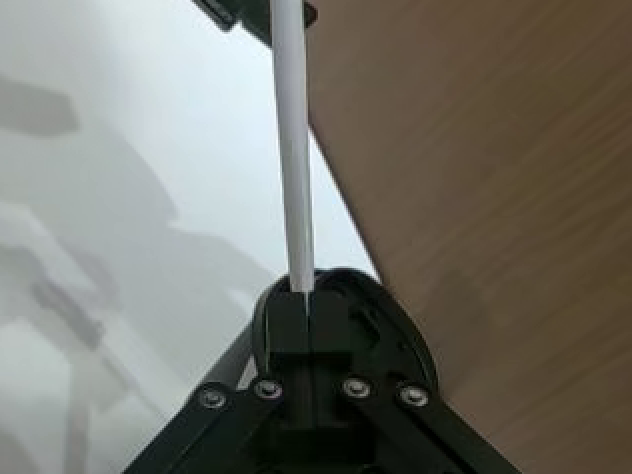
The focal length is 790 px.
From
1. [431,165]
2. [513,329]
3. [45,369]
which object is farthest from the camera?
[431,165]

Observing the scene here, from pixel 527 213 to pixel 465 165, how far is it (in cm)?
5.4

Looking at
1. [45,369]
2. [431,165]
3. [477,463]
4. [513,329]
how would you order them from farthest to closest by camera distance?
[431,165], [513,329], [45,369], [477,463]

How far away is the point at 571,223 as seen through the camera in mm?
454

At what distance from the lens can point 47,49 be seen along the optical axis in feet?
1.502

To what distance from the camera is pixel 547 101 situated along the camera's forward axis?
46.6 centimetres

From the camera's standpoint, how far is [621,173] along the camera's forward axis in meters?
0.433

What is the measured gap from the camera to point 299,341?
0.162 metres

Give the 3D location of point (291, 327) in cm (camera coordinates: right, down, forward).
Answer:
(-0.5, 1.8, 16.5)

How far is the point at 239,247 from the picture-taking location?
47.9cm

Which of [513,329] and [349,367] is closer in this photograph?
[349,367]

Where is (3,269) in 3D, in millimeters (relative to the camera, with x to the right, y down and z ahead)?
(-147, 15, 364)

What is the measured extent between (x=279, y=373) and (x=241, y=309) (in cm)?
29.5

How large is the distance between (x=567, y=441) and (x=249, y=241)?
21.0cm

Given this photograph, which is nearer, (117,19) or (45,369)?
(45,369)

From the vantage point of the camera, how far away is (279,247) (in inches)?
19.83

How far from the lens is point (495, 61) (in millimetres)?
493

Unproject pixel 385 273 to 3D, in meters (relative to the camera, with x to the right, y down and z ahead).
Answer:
(0.046, 0.023, 0.551)

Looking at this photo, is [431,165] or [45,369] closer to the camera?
[45,369]

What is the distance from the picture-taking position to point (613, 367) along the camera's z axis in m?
0.434

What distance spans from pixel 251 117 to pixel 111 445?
0.914 ft

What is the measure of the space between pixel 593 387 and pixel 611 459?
0.118ft

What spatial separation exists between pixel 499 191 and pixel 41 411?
0.959 ft
